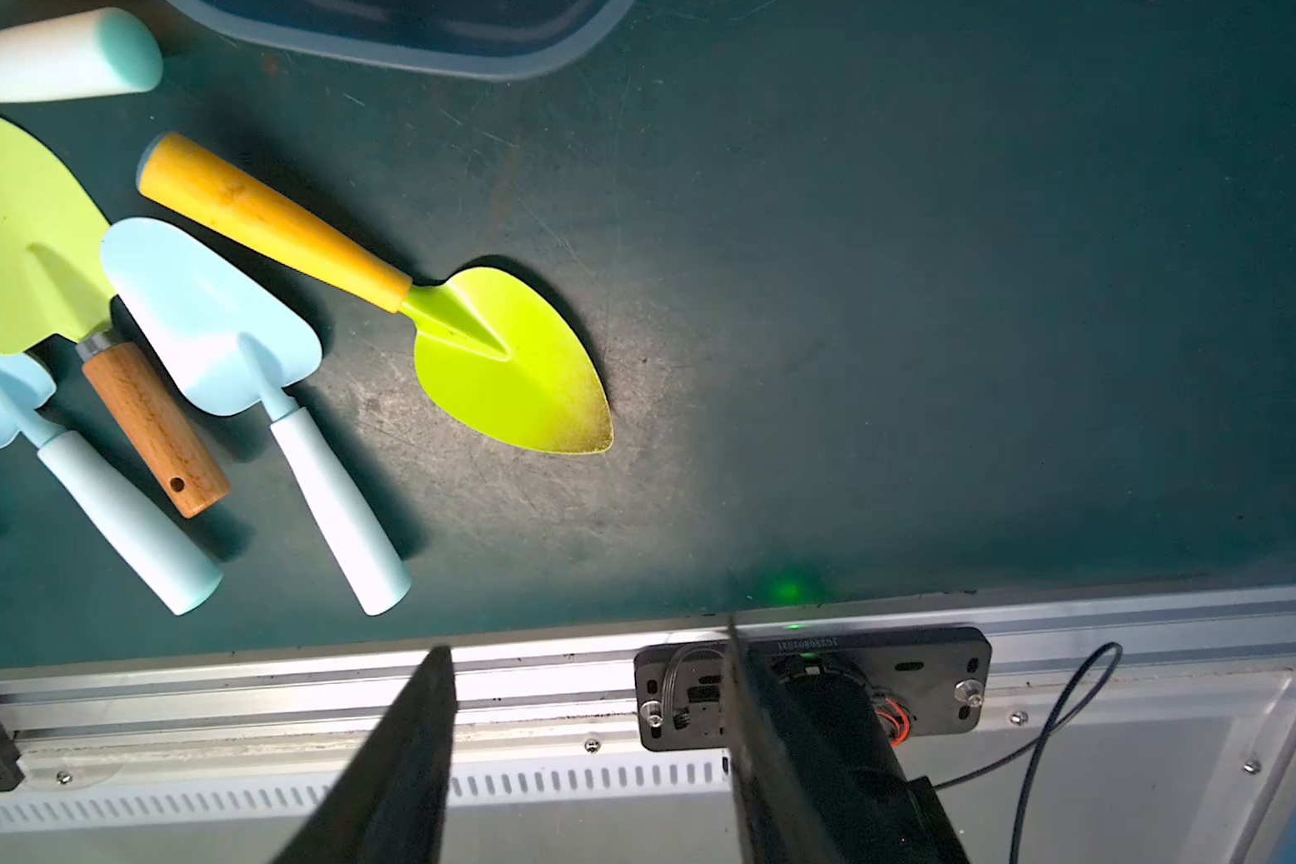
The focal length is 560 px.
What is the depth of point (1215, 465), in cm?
28.6
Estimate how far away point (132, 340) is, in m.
0.268
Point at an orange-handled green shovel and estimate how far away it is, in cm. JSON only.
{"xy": [503, 361], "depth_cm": 26.4}
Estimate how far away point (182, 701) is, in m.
0.348
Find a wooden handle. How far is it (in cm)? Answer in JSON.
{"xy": [186, 177], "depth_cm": 20.7}
